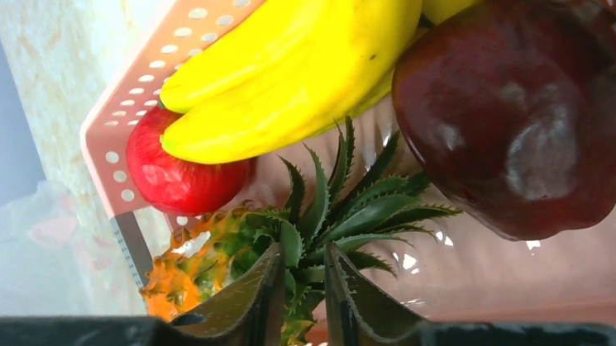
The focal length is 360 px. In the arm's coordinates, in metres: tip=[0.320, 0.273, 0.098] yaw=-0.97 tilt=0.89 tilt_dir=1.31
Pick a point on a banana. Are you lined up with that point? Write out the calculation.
Banana: at (266, 111)
Spot straight below the gripper: (353, 228)
Gap right in the image ≈ -0.031 m
Gap up in the image ≈ 0.056 m
Image right, in the arm's axes = (cos(yaw), sin(yaw)) = (cos(-0.97), sin(-0.97)) = (0.565, -0.825)
Image up, in the arm's axes = (-sin(yaw), cos(yaw)) = (0.825, 0.565)
Move = gap right × image right + gap up × image up = -0.031 × (0.565, -0.825) + 0.056 × (0.825, 0.565) = (0.029, 0.057) m
New position = tip + move = (0.320, 0.273) + (0.029, 0.057) = (0.349, 0.330) m
Length of the move = √(0.029² + 0.057²) = 0.064 m
Lined up (within 0.02 m)? 0.064 ≥ 0.02, so no
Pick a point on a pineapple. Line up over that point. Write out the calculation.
Pineapple: at (215, 249)
Spot straight below the gripper: (353, 228)
Gap right in the image ≈ -0.058 m
Gap up in the image ≈ -0.015 m
Image right, in the arm's axes = (cos(yaw), sin(yaw)) = (cos(-0.97), sin(-0.97)) = (0.565, -0.825)
Image up, in the arm's axes = (-sin(yaw), cos(yaw)) = (0.825, 0.565)
Move = gap right × image right + gap up × image up = -0.058 × (0.565, -0.825) + (-0.015) × (0.825, 0.565) = (-0.045, 0.039) m
New position = tip + move = (0.320, 0.273) + (-0.045, 0.039) = (0.275, 0.312) m
Length of the move = √((-0.045)² + 0.039²) = 0.060 m
Lined up already (within 0.02 m)? 0.060 ≥ 0.02, so no
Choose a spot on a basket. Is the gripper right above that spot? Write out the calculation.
Basket: at (585, 276)
Spot straight below the gripper: (353, 228)
Gap right in the image ≈ 0.095 m
Gap up in the image ≈ -0.015 m
Image right, in the arm's axes = (cos(yaw), sin(yaw)) = (cos(-0.97), sin(-0.97)) = (0.565, -0.825)
Image up, in the arm's axes = (-sin(yaw), cos(yaw)) = (0.825, 0.565)
Move = gap right × image right + gap up × image up = 0.095 × (0.565, -0.825) + (-0.015) × (0.825, 0.565) = (0.041, -0.087) m
New position = tip + move = (0.320, 0.273) + (0.041, -0.087) = (0.361, 0.186) m
Length of the move = √(0.041² + (-0.087)²) = 0.096 m
Lined up (within 0.02 m)? 0.096 ≥ 0.02, so no
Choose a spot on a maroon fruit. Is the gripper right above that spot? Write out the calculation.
Maroon fruit: at (519, 95)
Spot straight below the gripper: (353, 228)
Gap right in the image ≈ 0.071 m
Gap up in the image ≈ 0.061 m
Image right, in the arm's axes = (cos(yaw), sin(yaw)) = (cos(-0.97), sin(-0.97)) = (0.565, -0.825)
Image up, in the arm's axes = (-sin(yaw), cos(yaw)) = (0.825, 0.565)
Move = gap right × image right + gap up × image up = 0.071 × (0.565, -0.825) + 0.061 × (0.825, 0.565) = (0.090, -0.024) m
New position = tip + move = (0.320, 0.273) + (0.090, -0.024) = (0.410, 0.249) m
Length of the move = √(0.090² + (-0.024)²) = 0.093 m
Lined up (within 0.02 m)? 0.093 ≥ 0.02, so no
